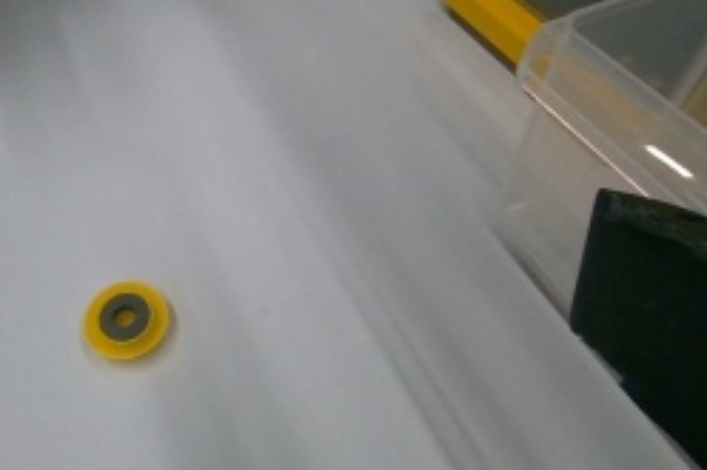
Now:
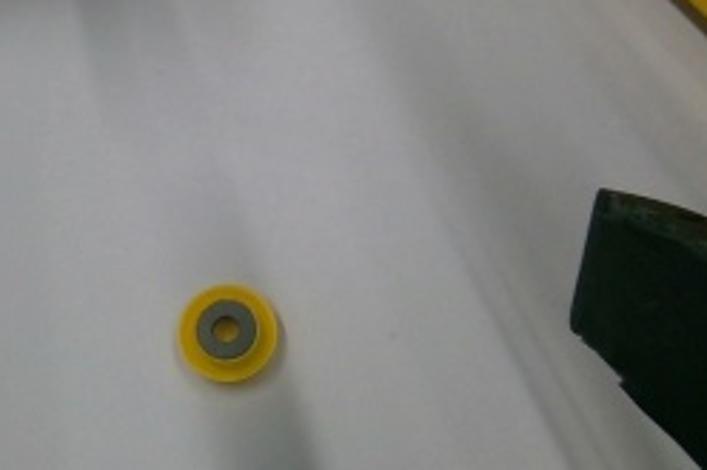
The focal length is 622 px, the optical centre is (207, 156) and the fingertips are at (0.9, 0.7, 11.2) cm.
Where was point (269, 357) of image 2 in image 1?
[162, 336]
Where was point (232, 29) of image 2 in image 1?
[127, 83]
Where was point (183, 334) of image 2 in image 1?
[88, 323]
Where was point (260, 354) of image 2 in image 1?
[154, 334]
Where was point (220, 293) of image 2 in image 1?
[119, 289]
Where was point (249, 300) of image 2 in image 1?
[144, 292]
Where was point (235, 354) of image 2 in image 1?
[132, 335]
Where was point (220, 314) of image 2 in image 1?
[120, 305]
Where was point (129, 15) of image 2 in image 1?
[38, 75]
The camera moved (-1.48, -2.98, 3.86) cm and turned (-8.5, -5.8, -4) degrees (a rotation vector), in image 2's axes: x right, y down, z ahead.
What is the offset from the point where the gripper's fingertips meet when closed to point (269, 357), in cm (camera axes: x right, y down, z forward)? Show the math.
Match in image 1: (162, 336)
Lens distortion: small
Corrected for the turn = (162, 336) rotated by (8.5, 5.8, 4) degrees = (217, 238)
Disparity in y = 238 - 357 = -119 px
Pixels from centre = 238 - 156 = 82 px
Depth = (focal length × move down - pixels from centre × move ahead) / disparity = (622 × (-2.98) - 82 × 3.86) / (-119) = (-1853.56 - 316.52) / (-119) = -2170.08 / (-119) = 18.2 cm
Right of the camera = (x - centre x) × depth / focal length = (269 - 207) × 18.2 / 622 = 1.8 cm
Down from the camera = (y - centre y) × depth / focal length = (357 - 156) × 18.2 / 622 = 5.9 cm
Offset = (right, down, depth) - fingertips = (1.8, 5.9, 18.2) - (0.9, 0.7, 11.2) = (0.9, 5.2, 7.0) cm
Is that point where the fingertips would close? no
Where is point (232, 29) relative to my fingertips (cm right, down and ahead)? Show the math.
Match in image 1: (127, 83)
Lens distortion: small
Corrected for the turn = (127, 83) rotated by (8.5, 5.8, 4) degrees = (198, -15)
Disparity in y = -15 - 29 = -44 px
Pixels from centre = -15 - 156 = -171 px
Depth = (focal length × move down - pixels from centre × move ahead) / disparity = (622 × (-2.98) - (-171) × 3.86) / (-44) = (-1853.56 - (-660.06)) / (-44) = -1193.5 / (-44) = 27.1 cm
Right of the camera = (x - centre x) × depth / focal length = (232 - 207) × 27.1 / 622 = 1.1 cm
Down from the camera = (y - centre y) × depth / focal length = (29 - 156) × 27.1 / 622 = -5.5 cm
Offset = (right, down, depth) - fingertips = (1.1, -5.5, 27.1) - (0.9, 0.7, 11.2) = (0.2, -6.2, 15.9) cm
Is that point where the fingertips would close? no
